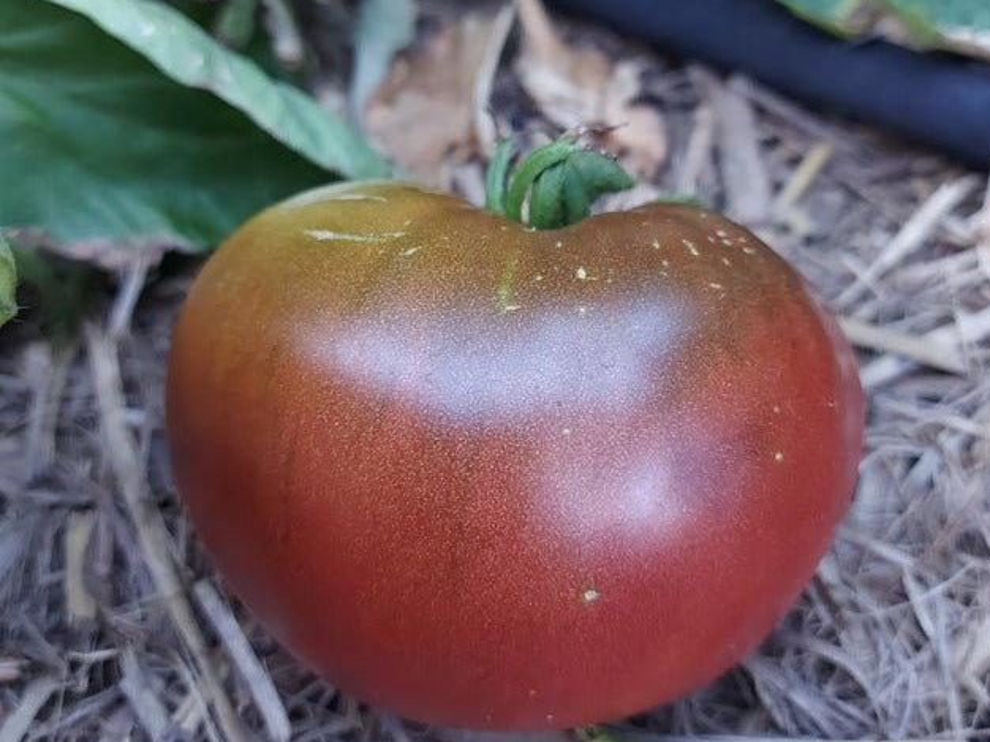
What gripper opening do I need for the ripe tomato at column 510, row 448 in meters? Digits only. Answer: 0.091
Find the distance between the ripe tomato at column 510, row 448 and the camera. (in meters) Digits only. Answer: 0.239
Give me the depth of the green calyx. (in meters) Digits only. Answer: 0.262
